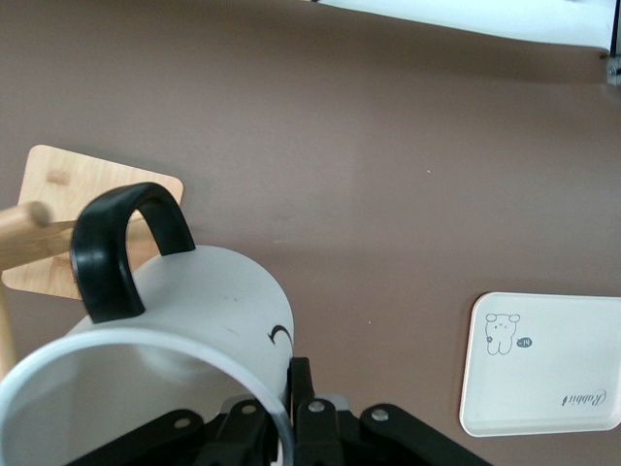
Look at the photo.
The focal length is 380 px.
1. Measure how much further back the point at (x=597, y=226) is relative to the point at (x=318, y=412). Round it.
approx. 47 centimetres
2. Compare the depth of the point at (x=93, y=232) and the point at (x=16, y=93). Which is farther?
the point at (x=16, y=93)
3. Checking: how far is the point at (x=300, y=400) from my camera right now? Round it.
approx. 12 centimetres
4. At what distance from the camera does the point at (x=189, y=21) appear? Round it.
approx. 43 centimetres
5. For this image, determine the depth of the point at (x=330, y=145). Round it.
approx. 48 centimetres
